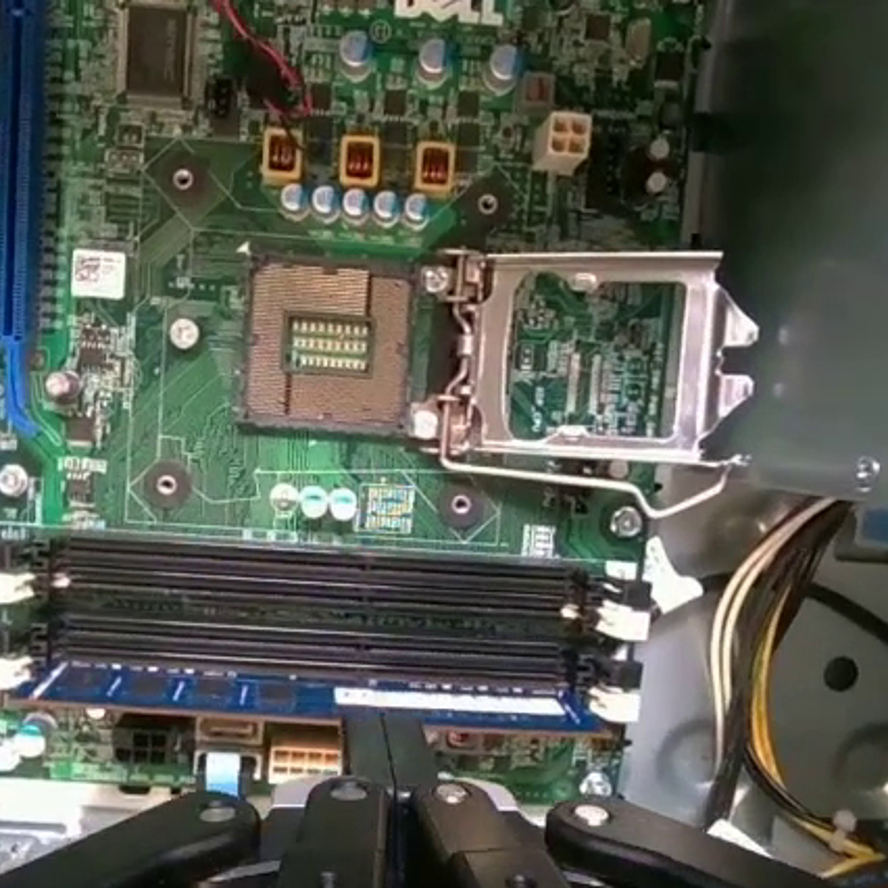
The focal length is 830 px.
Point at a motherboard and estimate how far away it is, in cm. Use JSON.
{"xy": [178, 447], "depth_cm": 20.7}
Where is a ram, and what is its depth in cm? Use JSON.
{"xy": [303, 695], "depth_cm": 19.2}
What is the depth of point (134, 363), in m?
0.204
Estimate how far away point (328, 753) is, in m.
0.204
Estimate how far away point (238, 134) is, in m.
0.198
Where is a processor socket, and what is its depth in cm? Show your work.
Position in the image: (326, 344)
Opposite edges: (323, 428), (334, 264)
Size in the image = sqrt((334 - 323)^2 + (428 - 264)^2) = 164 px
Real size: about 4.0 cm
Distance from the camera = focal length * real size / size in the image = 830 * 4.0 / 164 = 20.2 cm
